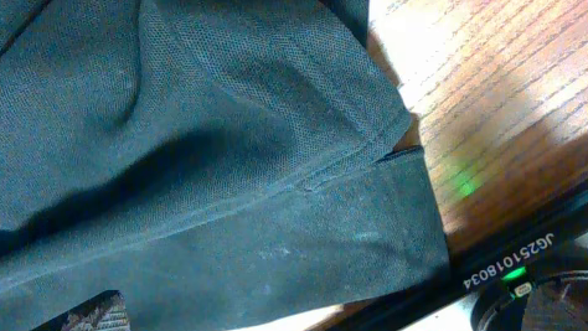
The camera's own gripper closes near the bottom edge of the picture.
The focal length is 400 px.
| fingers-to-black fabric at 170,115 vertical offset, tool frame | 31 millimeters up |
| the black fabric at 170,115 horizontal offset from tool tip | 54 millimeters left |
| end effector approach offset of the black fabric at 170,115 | 67 millimeters |
